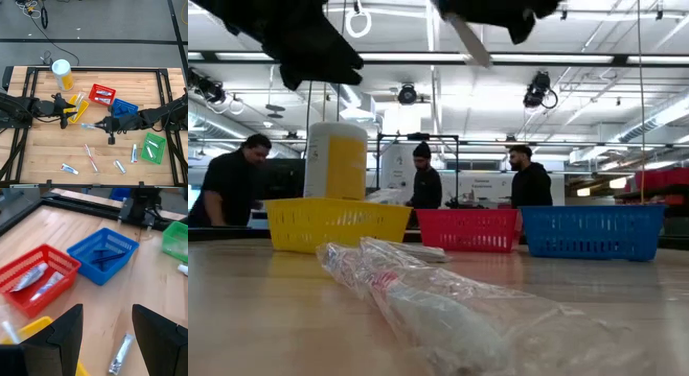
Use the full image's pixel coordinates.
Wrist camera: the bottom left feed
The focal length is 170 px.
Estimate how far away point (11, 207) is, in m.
2.379
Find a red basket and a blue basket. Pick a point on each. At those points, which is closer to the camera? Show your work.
Red basket: at (32, 279), depth ≈ 35.5 cm
Blue basket: at (103, 254), depth ≈ 45.4 cm
Comparison: 35.5 < 45.4
Closer: red basket
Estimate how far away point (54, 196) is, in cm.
66.6
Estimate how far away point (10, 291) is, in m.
0.346
